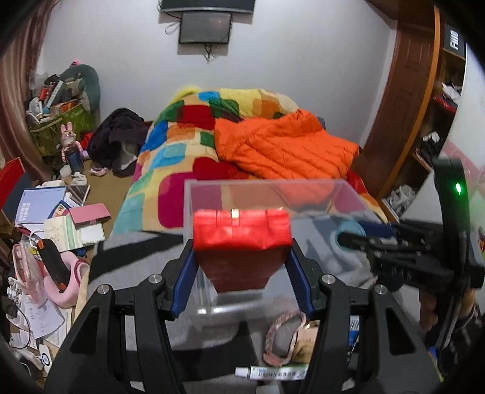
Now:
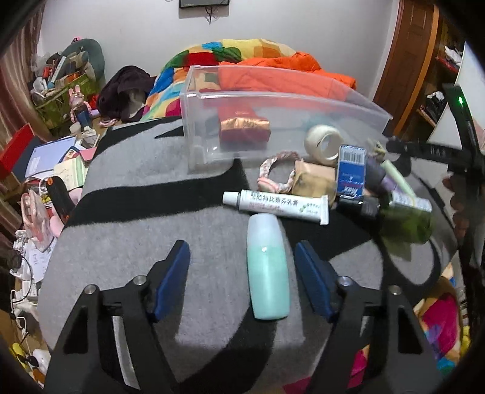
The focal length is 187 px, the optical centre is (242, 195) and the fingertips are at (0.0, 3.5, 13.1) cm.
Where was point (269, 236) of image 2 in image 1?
out of view
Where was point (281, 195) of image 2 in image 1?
[283, 369]
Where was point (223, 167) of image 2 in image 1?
[230, 333]
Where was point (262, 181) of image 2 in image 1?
[268, 358]
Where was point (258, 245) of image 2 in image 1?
out of view
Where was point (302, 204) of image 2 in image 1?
[299, 372]
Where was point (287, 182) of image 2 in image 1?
[289, 352]
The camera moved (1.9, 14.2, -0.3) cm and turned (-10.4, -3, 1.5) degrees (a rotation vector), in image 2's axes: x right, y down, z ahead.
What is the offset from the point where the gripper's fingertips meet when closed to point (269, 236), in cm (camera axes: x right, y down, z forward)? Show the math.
Same point in image 1: out of view, so can't triangulate
Estimated depth ~ 11.5 cm
Right of the camera = (x - centre x) * depth / focal length = (269 - 242) * 11.5 / 187 = 1.7 cm
Down from the camera = (y - centre y) * depth / focal length = (236 - 195) * 11.5 / 187 = 2.5 cm
Offset = (right, down, depth) - fingertips = (1.7, 2.5, 11.5) - (0.0, 3.5, 13.1) = (1.7, -1.0, -1.6) cm
If I closed now, would that point be between the fingertips? maybe
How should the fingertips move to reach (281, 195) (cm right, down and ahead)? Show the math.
Same point in image 1: (283, 369)
Lens distortion: too large to triangulate
Estimated depth ~ 14.3 cm
Right of the camera = (x - centre x) * depth / focal length = (281 - 242) * 14.3 / 187 = 3.0 cm
Down from the camera = (y - centre y) * depth / focal length = (195 - 195) * 14.3 / 187 = 0.0 cm
Offset = (right, down, depth) - fingertips = (3.0, 0.0, 14.3) - (0.0, 3.5, 13.1) = (3.0, -3.5, 1.2) cm
If I closed now, would that point be between the fingertips? no
